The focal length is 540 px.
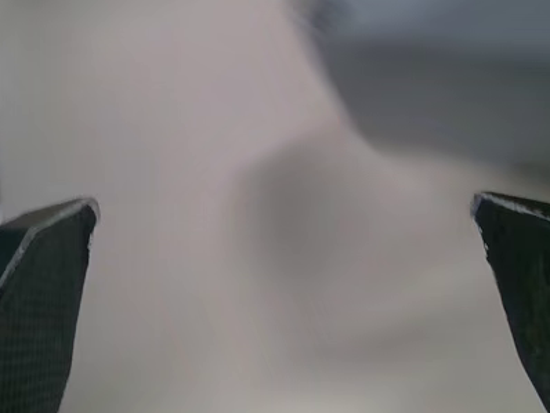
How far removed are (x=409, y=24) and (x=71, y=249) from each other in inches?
2.81

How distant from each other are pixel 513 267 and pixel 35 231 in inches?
2.95

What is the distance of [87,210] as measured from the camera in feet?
0.323

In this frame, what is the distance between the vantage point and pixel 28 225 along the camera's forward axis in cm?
7.7

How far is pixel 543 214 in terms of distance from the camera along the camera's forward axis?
8.1cm

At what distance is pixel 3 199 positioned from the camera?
20.2 centimetres

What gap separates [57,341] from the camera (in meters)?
0.080

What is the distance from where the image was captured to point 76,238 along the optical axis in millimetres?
92

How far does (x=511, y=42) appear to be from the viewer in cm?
9.0

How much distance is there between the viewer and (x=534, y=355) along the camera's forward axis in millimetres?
86

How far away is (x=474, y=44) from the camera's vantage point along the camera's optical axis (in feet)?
0.308

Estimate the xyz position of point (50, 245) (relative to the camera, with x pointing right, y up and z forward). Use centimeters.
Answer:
(-3.3, -0.6, 7.9)

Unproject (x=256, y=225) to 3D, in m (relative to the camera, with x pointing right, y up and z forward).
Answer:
(-0.005, -0.005, 0.154)

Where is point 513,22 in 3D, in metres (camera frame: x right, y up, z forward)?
(0.040, 0.031, 0.091)
